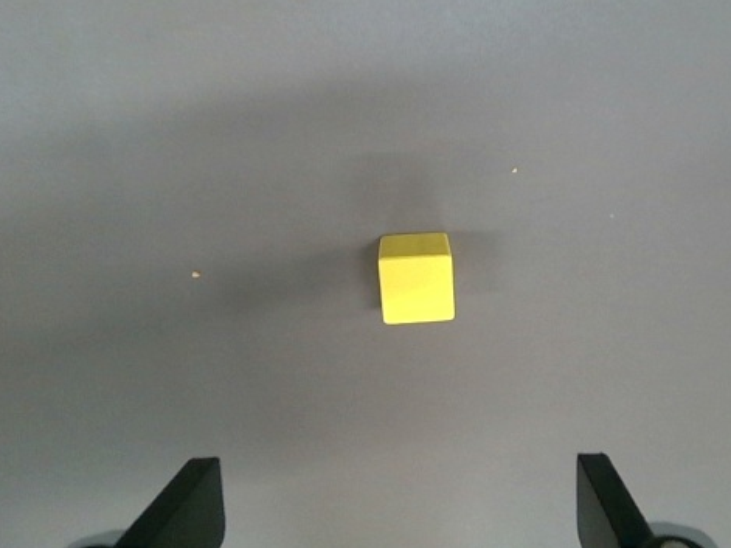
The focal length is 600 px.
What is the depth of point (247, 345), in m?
0.48
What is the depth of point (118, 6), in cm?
38.5
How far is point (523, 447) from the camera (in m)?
0.52
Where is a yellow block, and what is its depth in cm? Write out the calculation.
Position in the image: (413, 261)
Edges: (413, 233), (419, 321)
Size in the image = sqrt((419 - 413)^2 + (321 - 233)^2) = 88 px
True size ≈ 6.5 cm
Distance = focal length * true size / size in the image = 600 * 6.5 / 88 = 44.3 cm
